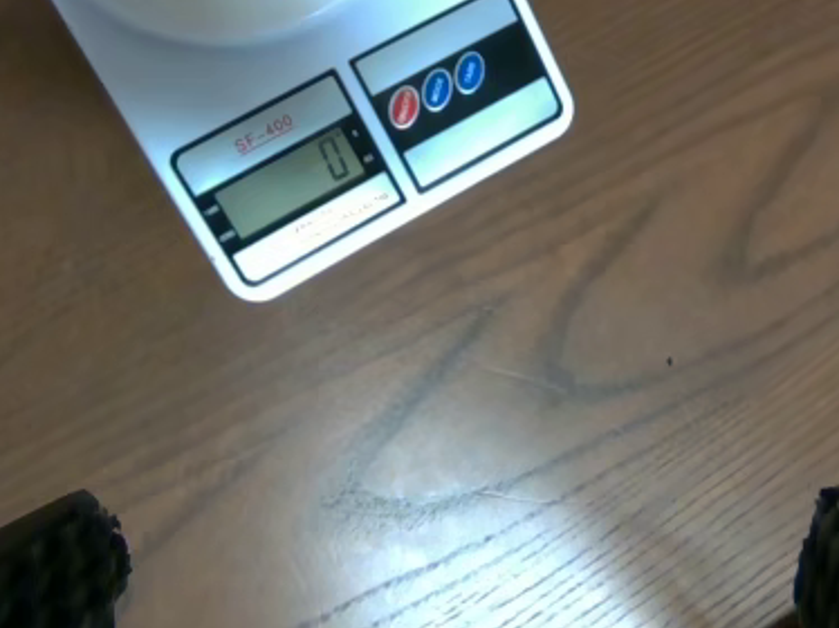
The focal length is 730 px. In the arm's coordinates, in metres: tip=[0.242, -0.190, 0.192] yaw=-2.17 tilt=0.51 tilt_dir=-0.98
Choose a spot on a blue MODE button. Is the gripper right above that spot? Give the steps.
Blue MODE button: at (469, 66)
Where the gripper would land: (362, 380)
Offset right in the image ≈ 0.037 m
Offset up in the image ≈ 0.122 m
Image right, in the arm's axes = (cos(yaw), sin(yaw)) = (cos(-2.17), sin(-2.17)) = (-0.564, -0.826)
Image up, in the arm's axes = (-sin(yaw), cos(yaw)) = (0.826, -0.564)
Move = offset right × image right + offset up × image up = 0.037 × (-0.564, -0.826) + 0.122 × (0.826, -0.564) = (0.080, -0.099) m
Goal = tip + move = (0.242, -0.190) + (0.080, -0.099) = (0.322, -0.289) m
Length of the move = √(0.080² + (-0.099)²) = 0.127 m
Lined up (within 0.02 m)? 0.127 ≥ 0.02, so no
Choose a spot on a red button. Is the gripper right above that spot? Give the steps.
Red button: at (404, 111)
Where the gripper would land: (362, 380)
Offset right in the image ≈ 0.013 m
Offset up in the image ≈ 0.103 m
Image right, in the arm's axes = (cos(yaw), sin(yaw)) = (cos(-2.17), sin(-2.17)) = (-0.564, -0.826)
Image up, in the arm's axes = (-sin(yaw), cos(yaw)) = (0.826, -0.564)
Move = offset right × image right + offset up × image up = 0.013 × (-0.564, -0.826) + 0.103 × (0.826, -0.564) = (0.078, -0.069) m
Goal = tip + move = (0.242, -0.190) + (0.078, -0.069) = (0.320, -0.259) m
Length of the move = √(0.078² + (-0.069)²) = 0.104 m
Lined up (within 0.02 m)? 0.104 ≥ 0.02, so no
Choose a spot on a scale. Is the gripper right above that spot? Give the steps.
Scale: at (319, 131)
Where the gripper would land: (362, 380)
Offset right in the image ≈ -0.018 m
Offset up in the image ≈ 0.094 m
Image right, in the arm's axes = (cos(yaw), sin(yaw)) = (cos(-2.17), sin(-2.17)) = (-0.564, -0.826)
Image up, in the arm's axes = (-sin(yaw), cos(yaw)) = (0.826, -0.564)
Move = offset right × image right + offset up × image up = -0.018 × (-0.564, -0.826) + 0.094 × (0.826, -0.564) = (0.088, -0.038) m
Goal = tip + move = (0.242, -0.190) + (0.088, -0.038) = (0.330, -0.228) m
Length of the move = √(0.088² + (-0.038)²) = 0.096 m
Lined up (within 0.02 m)? 0.096 ≥ 0.02, so no
